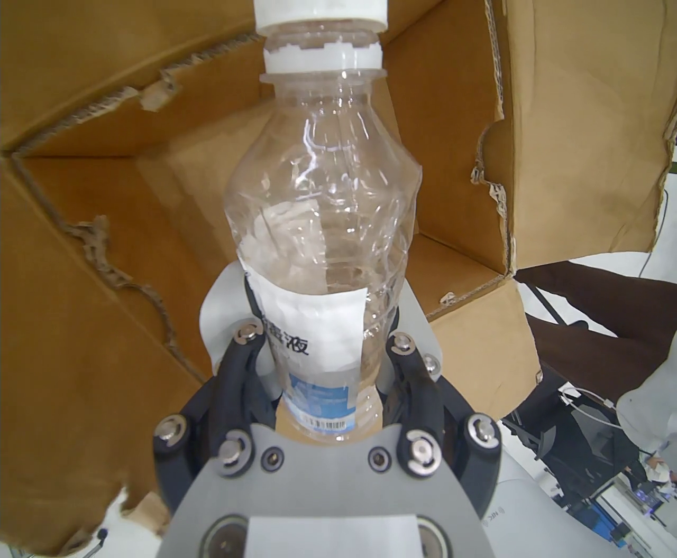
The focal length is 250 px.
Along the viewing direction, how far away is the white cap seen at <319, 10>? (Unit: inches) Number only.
2
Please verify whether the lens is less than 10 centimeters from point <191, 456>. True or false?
True
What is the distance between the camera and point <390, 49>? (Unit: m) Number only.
0.25
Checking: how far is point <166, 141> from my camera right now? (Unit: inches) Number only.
10
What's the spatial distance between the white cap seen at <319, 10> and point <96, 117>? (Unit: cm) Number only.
16
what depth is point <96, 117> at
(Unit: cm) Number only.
13
